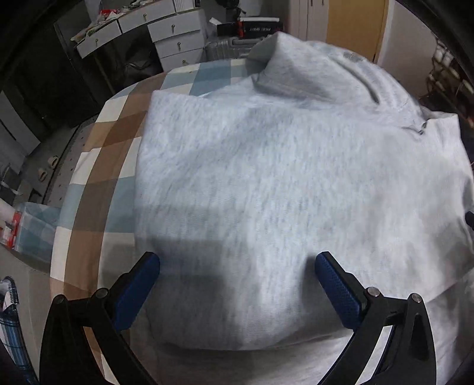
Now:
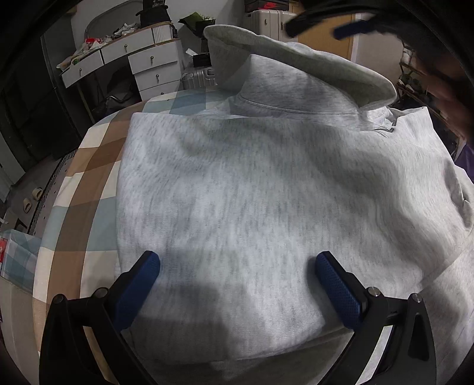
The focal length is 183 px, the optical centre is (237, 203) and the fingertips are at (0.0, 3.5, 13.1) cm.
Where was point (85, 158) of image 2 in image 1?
[103, 132]
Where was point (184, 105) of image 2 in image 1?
[207, 79]
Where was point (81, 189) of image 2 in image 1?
[98, 166]
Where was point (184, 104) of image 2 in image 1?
[207, 78]
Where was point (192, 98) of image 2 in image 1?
[215, 72]
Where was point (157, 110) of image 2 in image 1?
[179, 83]
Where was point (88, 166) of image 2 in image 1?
[105, 142]
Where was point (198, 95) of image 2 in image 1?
[222, 69]
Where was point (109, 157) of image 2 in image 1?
[127, 132]
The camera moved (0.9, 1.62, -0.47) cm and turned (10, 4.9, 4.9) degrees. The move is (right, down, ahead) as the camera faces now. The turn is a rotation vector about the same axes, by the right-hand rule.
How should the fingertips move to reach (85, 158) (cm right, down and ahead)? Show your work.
In image 1: (103, 132)
Lens distortion: too large to triangulate
Estimated depth ~ 18.0 cm
Right of the camera ~ -20.9 cm
Down from the camera ~ -6.2 cm
From the fingertips = (right, down, depth) - fingertips = (-20.9, -6.2, 18.0) - (0.0, 3.5, 13.1) = (-20.9, -9.7, 4.9) cm
Would closing now pinch that exact spot? no
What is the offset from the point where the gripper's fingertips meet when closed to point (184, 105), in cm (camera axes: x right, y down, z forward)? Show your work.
In image 1: (207, 79)
Lens distortion: too large to triangulate
Estimated depth ~ 24.4 cm
Right of the camera ~ -8.2 cm
Down from the camera ~ -15.0 cm
From the fingertips = (right, down, depth) - fingertips = (-8.2, -15.0, 24.4) - (0.0, 3.5, 13.1) = (-8.2, -18.5, 11.3) cm
Would closing now pinch that exact spot? no
